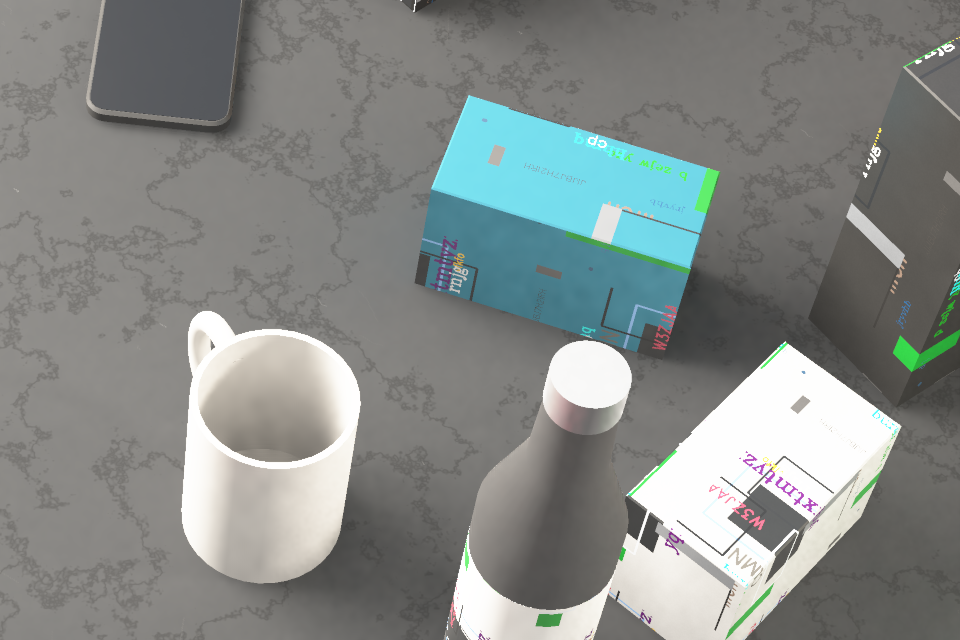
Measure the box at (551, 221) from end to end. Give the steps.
Actual size ≈ 12.2 cm
Endpoints: (433, 185), (690, 265)
Size in pixels = √((690 - 433)² + (265 - 185)²) = 269 px
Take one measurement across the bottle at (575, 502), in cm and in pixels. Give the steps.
Actual size ≈ 5.7 cm
Endpoints: (483, 481), (627, 515)
Size in pixels = √((627 - 483)² + (515 - 481)²) = 148 px
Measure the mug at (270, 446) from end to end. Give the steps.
Actual size ≈ 11.3 cm
Endpoints: (266, 582), (275, 329)
Size in pixels = √((275 - 266)² + (582 - 329)²) = 253 px
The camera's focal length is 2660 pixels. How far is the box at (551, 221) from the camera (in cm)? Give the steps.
Distance = focal length × actual size / size in pixels = 2660 × 12.2 / 269 = 120.6 cm
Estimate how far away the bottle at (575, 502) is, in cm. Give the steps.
Distance = focal length × actual size / size in pixels = 2660 × 5.7 / 148 = 102.4 cm
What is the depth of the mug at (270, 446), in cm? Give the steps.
Distance = focal length × actual size / size in pixels = 2660 × 11.3 / 253 = 118.8 cm
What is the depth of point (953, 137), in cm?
113.4
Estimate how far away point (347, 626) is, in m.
1.15
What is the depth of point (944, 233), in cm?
116.9
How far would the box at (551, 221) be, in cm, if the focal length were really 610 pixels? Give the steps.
Distance = focal length × actual size / size in pixels = 610 × 12.2 / 269 = 27.7 cm
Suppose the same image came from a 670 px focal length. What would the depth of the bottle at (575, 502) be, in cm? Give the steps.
Distance = focal length × actual size / size in pixels = 670 × 5.7 / 148 = 25.8 cm
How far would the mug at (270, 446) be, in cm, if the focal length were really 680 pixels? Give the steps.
Distance = focal length × actual size / size in pixels = 680 × 11.3 / 253 = 30.4 cm
